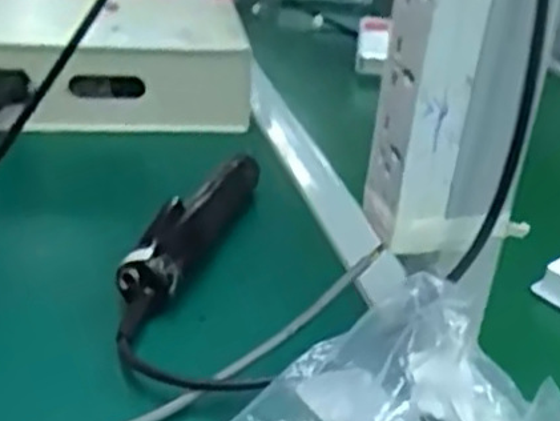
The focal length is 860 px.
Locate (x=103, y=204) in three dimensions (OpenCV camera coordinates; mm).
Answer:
(-147, -4, 733)

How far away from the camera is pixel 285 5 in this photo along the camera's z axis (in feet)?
4.143

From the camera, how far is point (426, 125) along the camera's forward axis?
445 millimetres

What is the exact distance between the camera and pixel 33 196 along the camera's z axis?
0.726 metres

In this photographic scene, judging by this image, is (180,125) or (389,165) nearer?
(389,165)

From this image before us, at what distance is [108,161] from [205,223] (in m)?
0.187

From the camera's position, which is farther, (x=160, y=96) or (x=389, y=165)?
(x=160, y=96)

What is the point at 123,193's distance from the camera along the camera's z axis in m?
0.753

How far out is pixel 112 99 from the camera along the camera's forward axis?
833 mm

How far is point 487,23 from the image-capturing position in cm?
42.0

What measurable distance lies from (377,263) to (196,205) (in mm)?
181

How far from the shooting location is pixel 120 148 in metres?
0.824

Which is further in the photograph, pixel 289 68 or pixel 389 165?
pixel 289 68

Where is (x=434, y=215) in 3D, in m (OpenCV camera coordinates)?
(0.087, 0.003, 0.478)

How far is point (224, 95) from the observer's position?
2.758 feet

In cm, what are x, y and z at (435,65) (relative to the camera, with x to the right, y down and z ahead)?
(7.8, -7.2, 43.0)

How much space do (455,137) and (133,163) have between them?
418 millimetres

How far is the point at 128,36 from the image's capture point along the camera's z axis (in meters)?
0.840

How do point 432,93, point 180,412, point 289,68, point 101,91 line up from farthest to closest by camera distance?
point 289,68, point 101,91, point 180,412, point 432,93

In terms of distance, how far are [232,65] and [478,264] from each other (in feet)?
1.347

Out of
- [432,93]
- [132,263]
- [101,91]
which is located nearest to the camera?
[432,93]

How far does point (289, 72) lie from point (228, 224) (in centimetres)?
69.3

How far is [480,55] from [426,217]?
98mm
